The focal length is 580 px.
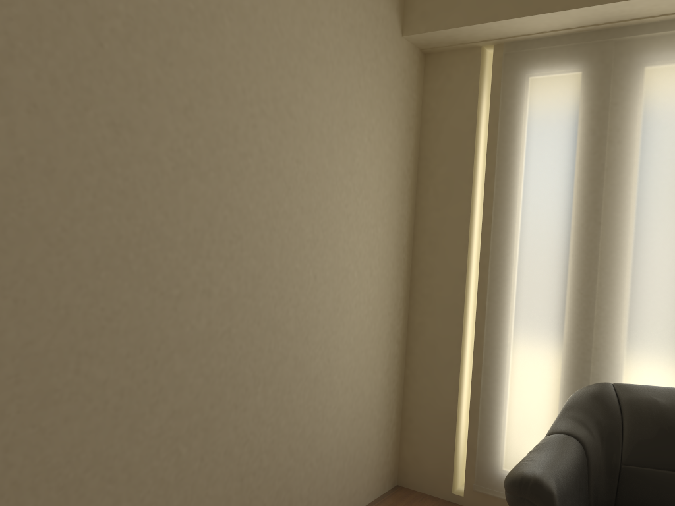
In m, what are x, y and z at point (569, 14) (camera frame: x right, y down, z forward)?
(1.12, -1.14, 2.81)

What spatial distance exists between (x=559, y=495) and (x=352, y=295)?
4.32ft

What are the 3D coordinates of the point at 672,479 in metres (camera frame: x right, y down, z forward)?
(1.34, 0.91, 2.34)

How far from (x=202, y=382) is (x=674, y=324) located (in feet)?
7.07

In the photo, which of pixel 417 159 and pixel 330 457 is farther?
pixel 417 159

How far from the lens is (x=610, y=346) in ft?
9.45

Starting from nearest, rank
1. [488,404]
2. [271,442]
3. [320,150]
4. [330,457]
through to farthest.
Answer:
[271,442], [320,150], [330,457], [488,404]

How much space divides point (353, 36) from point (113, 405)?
199 cm

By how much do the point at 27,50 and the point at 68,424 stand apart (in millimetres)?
1049

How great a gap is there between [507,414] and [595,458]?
699 mm

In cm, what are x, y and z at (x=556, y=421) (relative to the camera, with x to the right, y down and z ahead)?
(99, 77, 266)

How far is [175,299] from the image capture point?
2.01 meters

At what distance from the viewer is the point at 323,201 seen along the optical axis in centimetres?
271

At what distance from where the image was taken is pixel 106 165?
176 centimetres

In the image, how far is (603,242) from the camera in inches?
114

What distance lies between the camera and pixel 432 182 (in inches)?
136

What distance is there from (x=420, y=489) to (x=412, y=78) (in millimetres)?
2410

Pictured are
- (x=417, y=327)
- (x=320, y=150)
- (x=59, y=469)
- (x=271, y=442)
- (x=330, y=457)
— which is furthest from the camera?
(x=417, y=327)

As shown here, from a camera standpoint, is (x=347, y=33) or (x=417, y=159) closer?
(x=347, y=33)

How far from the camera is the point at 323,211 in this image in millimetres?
2717

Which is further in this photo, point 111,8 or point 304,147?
point 304,147

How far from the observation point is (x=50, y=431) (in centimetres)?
166

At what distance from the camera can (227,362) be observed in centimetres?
224
